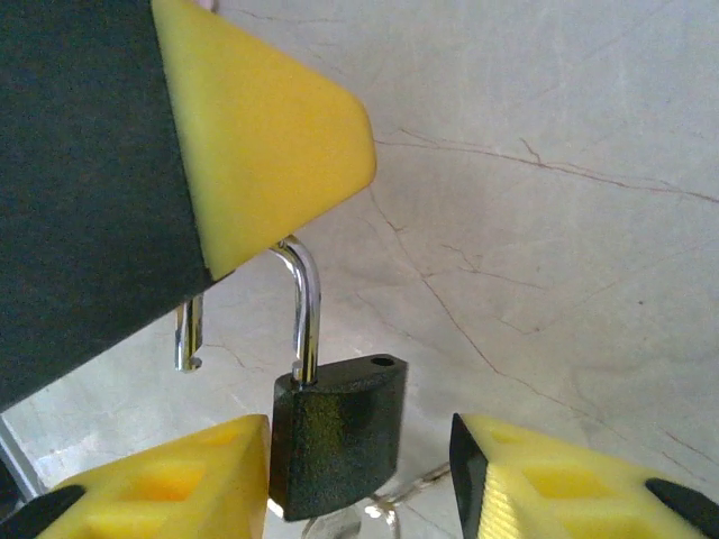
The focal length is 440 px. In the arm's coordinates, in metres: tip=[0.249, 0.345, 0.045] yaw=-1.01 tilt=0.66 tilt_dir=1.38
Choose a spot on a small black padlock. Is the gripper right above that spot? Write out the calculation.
Small black padlock: at (335, 438)
Where the gripper would land: (361, 437)
Error right in the picture ~ 0.001 m
Error up in the picture ~ 0.004 m
Picture right, in the arm's axes = (cos(yaw), sin(yaw)) = (cos(-1.01), sin(-1.01)) = (0.532, -0.847)
Picture up, in the arm's axes = (-sin(yaw), cos(yaw)) = (0.847, 0.532)
Move = error right * picture right + error up * picture up = 0.001 * (0.532, -0.847) + 0.004 * (0.847, 0.532) = (0.004, 0.001) m
Goal = tip + move = (0.249, 0.345) + (0.004, 0.001) = (0.253, 0.346) m
Length of the move = sqrt(0.004**2 + 0.001**2) = 0.004 m
Lined up (within 0.02 m)? 0.004 < 0.02, so yes
